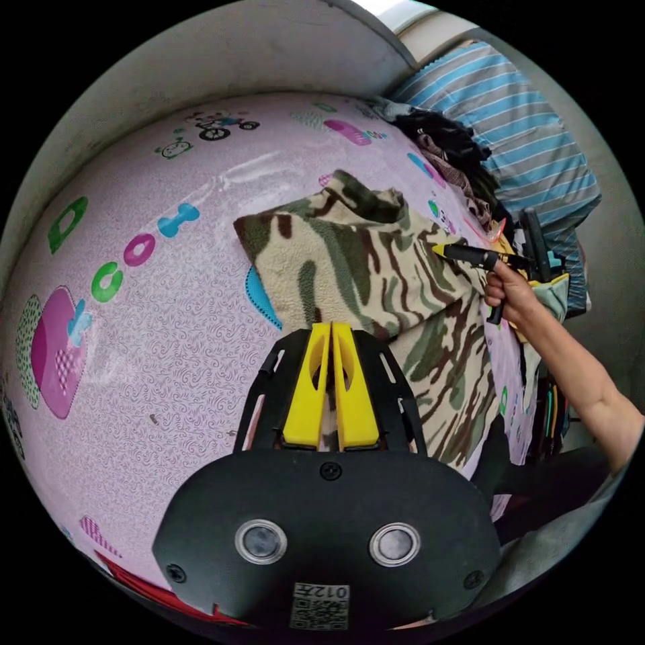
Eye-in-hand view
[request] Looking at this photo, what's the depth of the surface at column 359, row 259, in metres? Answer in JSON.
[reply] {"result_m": 0.278}
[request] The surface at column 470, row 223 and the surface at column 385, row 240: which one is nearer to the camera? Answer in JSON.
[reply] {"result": "surface at column 385, row 240"}
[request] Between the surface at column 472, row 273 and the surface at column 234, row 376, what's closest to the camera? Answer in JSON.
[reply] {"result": "surface at column 234, row 376"}
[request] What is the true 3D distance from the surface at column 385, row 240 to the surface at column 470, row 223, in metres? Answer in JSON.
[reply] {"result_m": 0.780}
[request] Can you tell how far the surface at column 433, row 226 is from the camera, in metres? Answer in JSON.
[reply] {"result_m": 0.433}
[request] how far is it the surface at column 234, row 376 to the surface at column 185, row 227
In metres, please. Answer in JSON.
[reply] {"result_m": 0.214}
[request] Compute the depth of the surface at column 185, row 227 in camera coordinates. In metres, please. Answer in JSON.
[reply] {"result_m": 0.198}
